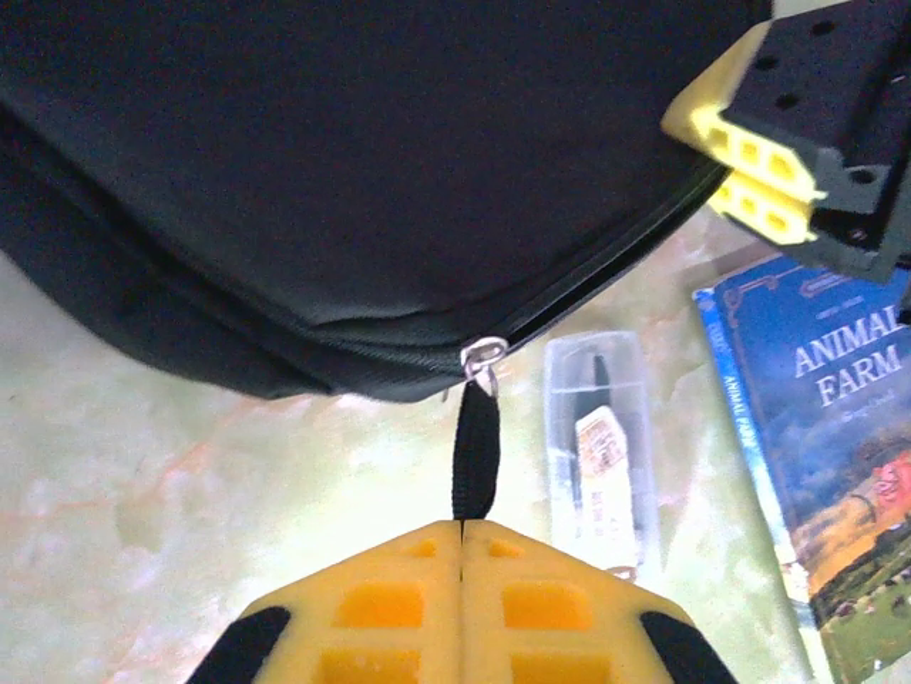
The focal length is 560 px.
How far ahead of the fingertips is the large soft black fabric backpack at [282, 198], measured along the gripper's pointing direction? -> 104 mm
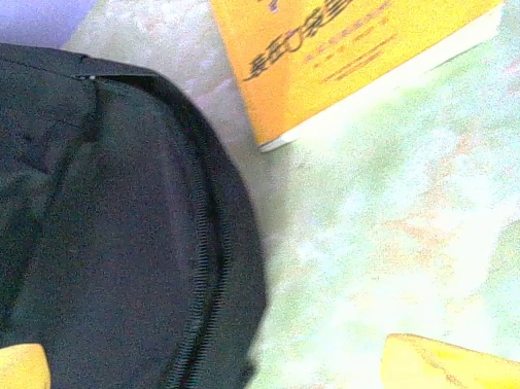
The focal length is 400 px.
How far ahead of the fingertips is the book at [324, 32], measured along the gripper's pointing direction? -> 200 mm
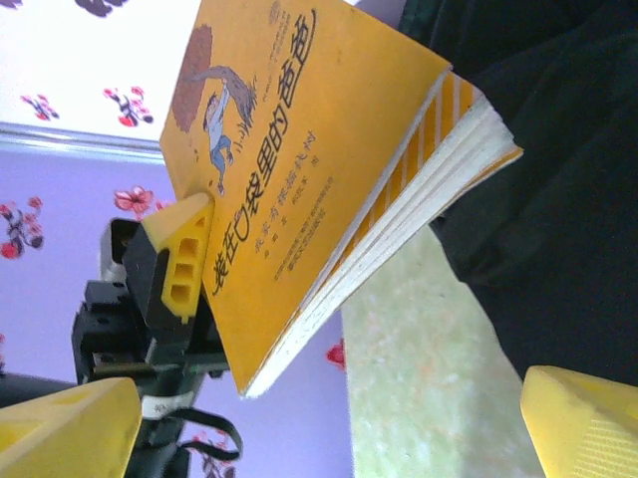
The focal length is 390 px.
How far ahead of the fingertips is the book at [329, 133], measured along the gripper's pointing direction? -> 62 mm
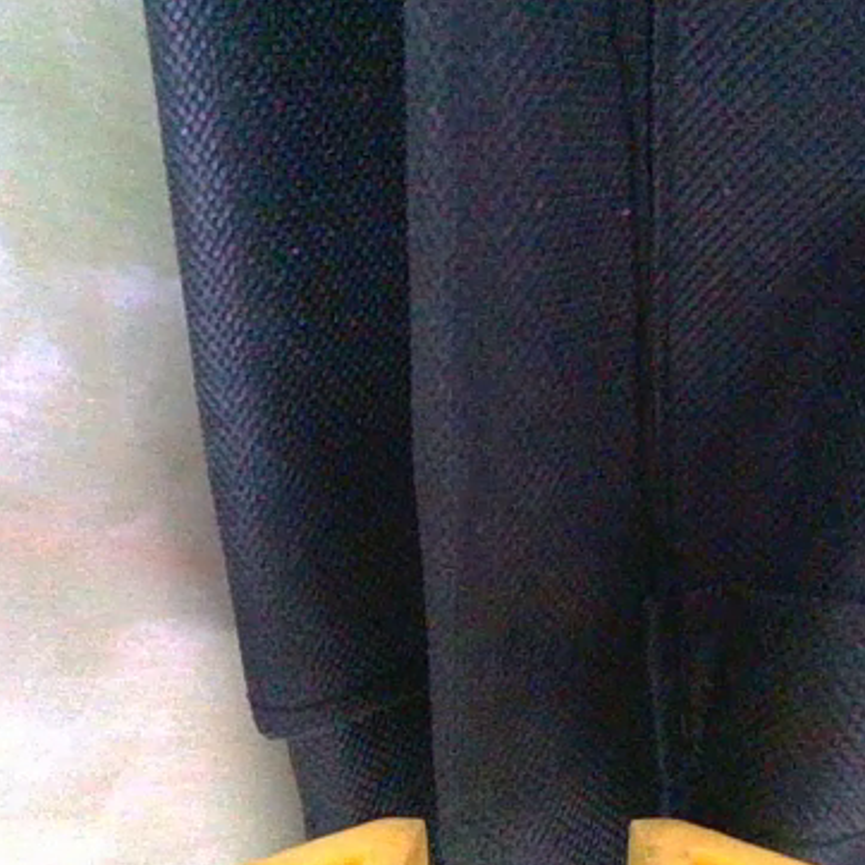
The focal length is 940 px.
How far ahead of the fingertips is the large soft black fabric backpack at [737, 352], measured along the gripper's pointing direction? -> 29 mm
